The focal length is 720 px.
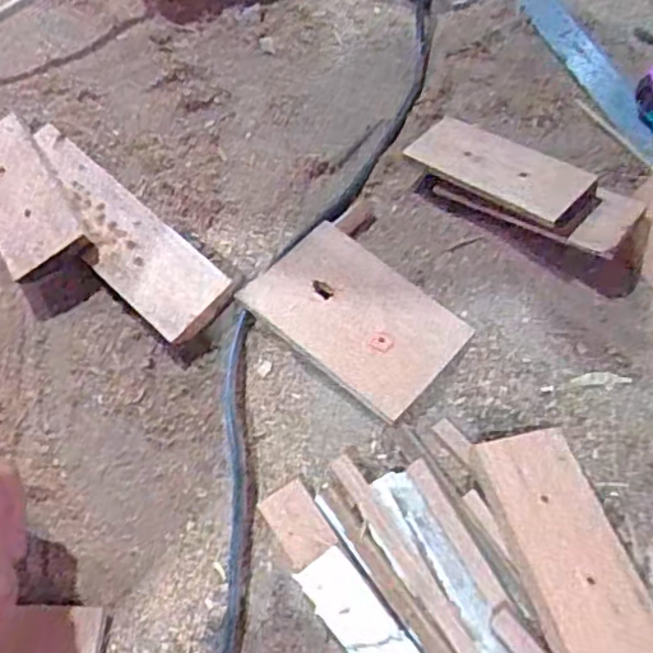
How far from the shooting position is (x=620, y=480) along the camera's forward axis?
394 millimetres

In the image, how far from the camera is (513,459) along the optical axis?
393 millimetres

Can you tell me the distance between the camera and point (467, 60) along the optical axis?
585mm

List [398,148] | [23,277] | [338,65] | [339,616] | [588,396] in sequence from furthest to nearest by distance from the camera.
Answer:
1. [338,65]
2. [398,148]
3. [23,277]
4. [588,396]
5. [339,616]

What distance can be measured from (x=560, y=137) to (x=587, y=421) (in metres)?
0.24

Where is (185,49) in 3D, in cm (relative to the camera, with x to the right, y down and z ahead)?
(-11.7, -23.1, 60.1)

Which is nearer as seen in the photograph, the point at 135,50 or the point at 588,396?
the point at 588,396

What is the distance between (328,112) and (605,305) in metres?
0.26

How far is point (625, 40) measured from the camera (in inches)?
23.33

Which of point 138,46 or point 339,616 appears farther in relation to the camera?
point 138,46

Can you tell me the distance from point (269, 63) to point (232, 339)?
26.4 centimetres

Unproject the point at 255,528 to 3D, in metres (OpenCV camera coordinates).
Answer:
(-0.038, 0.110, 0.396)

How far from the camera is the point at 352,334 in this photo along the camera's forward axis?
1.448 feet

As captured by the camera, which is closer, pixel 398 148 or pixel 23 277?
pixel 23 277

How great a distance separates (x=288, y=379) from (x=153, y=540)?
11.9 centimetres

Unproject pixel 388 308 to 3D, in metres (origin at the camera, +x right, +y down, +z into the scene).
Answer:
(0.039, -0.012, 0.447)

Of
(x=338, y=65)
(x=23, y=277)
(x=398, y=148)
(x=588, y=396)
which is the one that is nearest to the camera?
(x=588, y=396)

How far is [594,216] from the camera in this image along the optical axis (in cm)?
45.1

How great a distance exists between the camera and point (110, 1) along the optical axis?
2.063ft

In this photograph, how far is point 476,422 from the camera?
422 mm

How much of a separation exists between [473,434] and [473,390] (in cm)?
2.8

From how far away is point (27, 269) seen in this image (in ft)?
1.51

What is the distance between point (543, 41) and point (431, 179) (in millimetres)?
190
